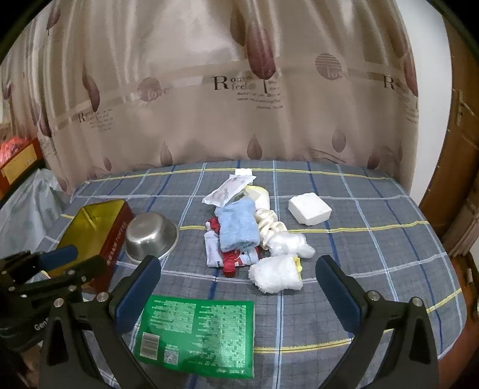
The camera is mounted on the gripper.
[request] To bring the green packet to the white foam block at (308, 208), should the robot move it toward the left or the right side of the image?
[reply] Right.
[request] Reply with right or left: which side of the steel bowl at (152, 234) is the light blue towel at (238, 227) on in the image?
[reply] Right.
[request] Would the gripper, opening to 0.1 m, be too small for the light blue towel at (238, 227)? Yes or no?
[reply] No.
[request] The fluffy white cloth at (273, 274) stays put while the white foam block at (308, 208) is moved to it. Is that move closer to the camera or farther from the camera?
[reply] Closer.
